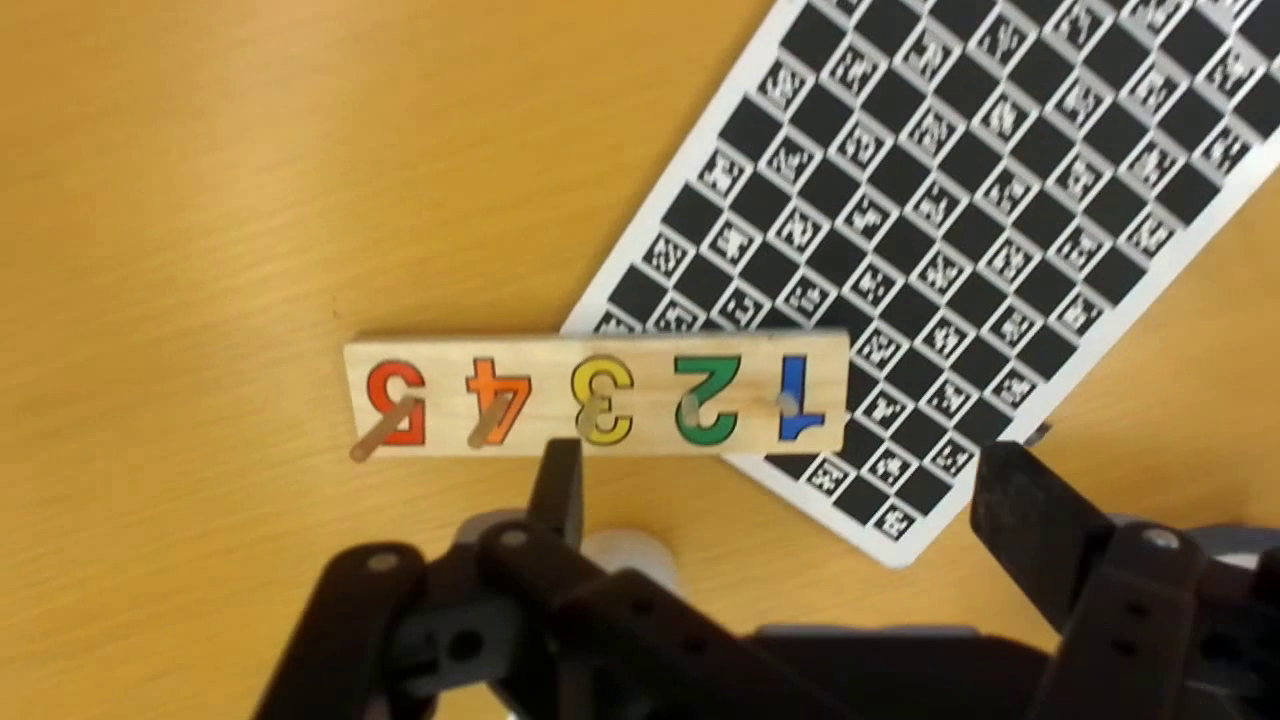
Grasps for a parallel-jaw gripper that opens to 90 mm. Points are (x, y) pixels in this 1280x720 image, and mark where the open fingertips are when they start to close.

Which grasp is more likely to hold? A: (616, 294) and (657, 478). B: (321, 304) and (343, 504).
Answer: A

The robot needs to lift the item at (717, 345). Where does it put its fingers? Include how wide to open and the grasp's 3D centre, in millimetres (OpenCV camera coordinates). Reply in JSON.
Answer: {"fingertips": [[590, 307], [599, 466]], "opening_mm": 75, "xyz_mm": [-21, 11, 324]}

